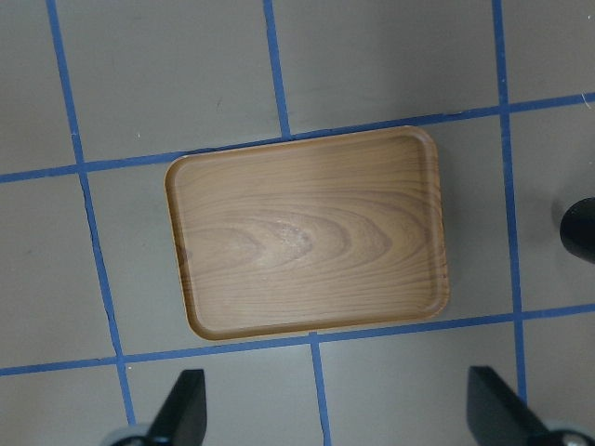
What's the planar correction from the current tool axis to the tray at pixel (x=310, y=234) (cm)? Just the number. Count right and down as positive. 0.0, -1.0
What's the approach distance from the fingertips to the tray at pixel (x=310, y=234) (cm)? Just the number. 34.1
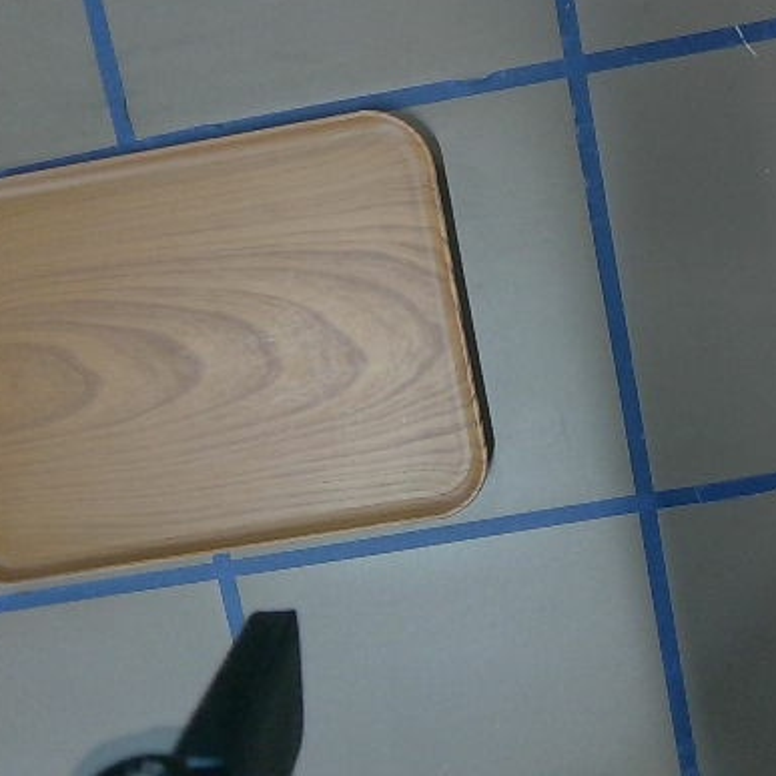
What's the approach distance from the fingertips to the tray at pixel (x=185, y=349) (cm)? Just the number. 34.8
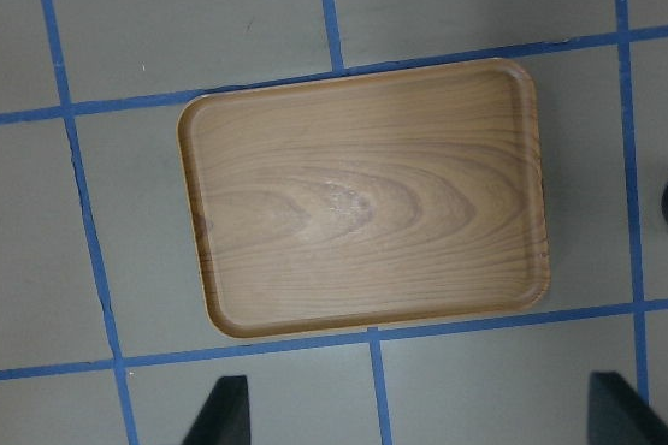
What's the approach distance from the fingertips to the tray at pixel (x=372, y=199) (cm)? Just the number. 33.5
